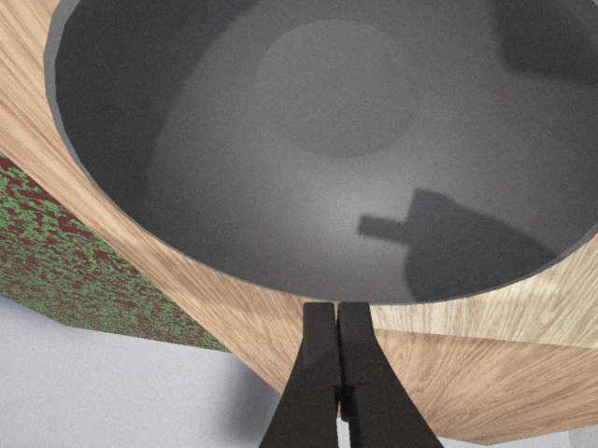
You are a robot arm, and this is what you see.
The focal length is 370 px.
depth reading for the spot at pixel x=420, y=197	19.7cm.
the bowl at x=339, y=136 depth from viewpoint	19.0cm.
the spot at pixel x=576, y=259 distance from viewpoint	25.0cm.
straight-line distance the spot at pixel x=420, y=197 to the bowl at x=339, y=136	5.4cm.
